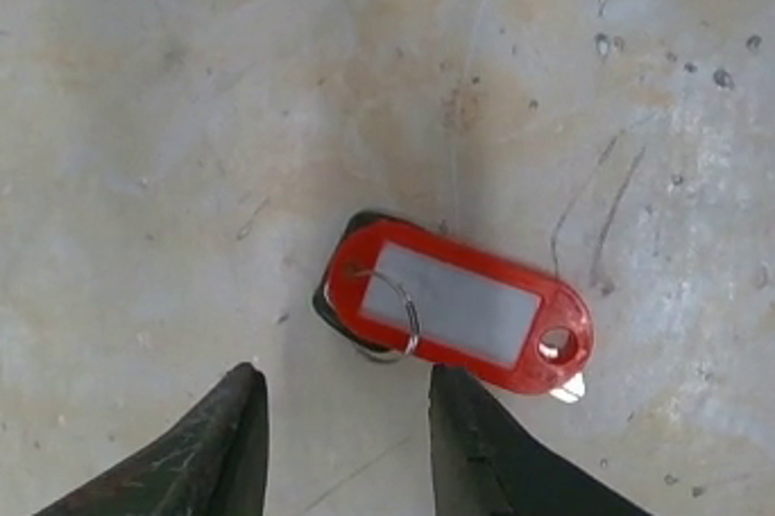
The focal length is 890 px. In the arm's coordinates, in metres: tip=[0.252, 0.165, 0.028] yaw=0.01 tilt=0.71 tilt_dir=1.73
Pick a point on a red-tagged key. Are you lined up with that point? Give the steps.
Red-tagged key: pixel (429, 297)
Where the gripper would land if lowered vertically: (367, 352)
Error right in the picture ~ 0.011 m
Error up in the picture ~ 0.012 m
Picture right, in the arm's axes = (cos(yaw), sin(yaw)) = (cos(0.01), sin(0.01)) = (1.000, 0.010)
Picture up, in the arm's axes = (-sin(yaw), cos(yaw)) = (-0.010, 1.000)
Move = error right * picture right + error up * picture up = 0.011 * (1.000, 0.010) + 0.012 * (-0.010, 1.000) = (0.011, 0.012) m
Target = tip + move = (0.252, 0.165) + (0.011, 0.012) = (0.263, 0.177) m
Distance to move = sqrt(0.011**2 + 0.012**2) = 0.016 m
Lined up (within 0.02 m)? 0.016 < 0.02, so yes
